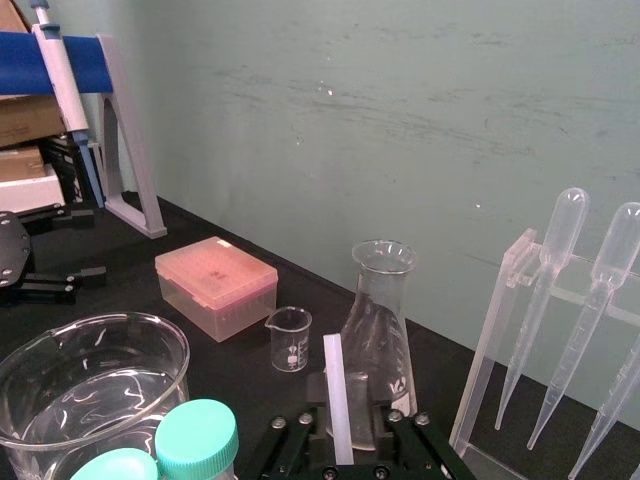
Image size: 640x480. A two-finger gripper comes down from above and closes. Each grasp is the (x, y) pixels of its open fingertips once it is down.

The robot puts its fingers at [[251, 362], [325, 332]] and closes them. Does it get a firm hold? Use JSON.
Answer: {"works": true}

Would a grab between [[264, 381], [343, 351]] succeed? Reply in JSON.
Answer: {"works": false, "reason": "slips"}

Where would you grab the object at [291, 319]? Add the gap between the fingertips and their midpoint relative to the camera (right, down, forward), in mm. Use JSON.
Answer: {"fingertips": [[255, 343], [321, 342]], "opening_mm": 62, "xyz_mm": [-34, 93, 377]}

